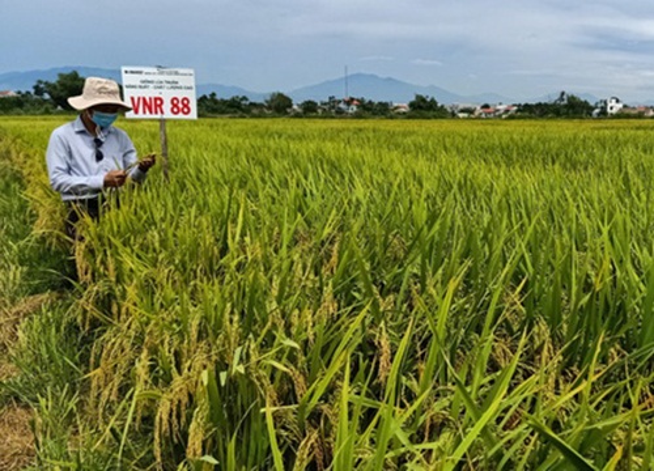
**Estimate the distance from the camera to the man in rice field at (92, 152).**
Close to 4.88 m.

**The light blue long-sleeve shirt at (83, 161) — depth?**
Close to 4.86 m.

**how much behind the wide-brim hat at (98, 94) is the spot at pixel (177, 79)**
My estimate is 0.91 m.

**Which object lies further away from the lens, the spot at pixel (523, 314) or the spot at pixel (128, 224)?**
I think the spot at pixel (128, 224).

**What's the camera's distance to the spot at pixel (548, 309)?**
Somewhere near 3.11 m.

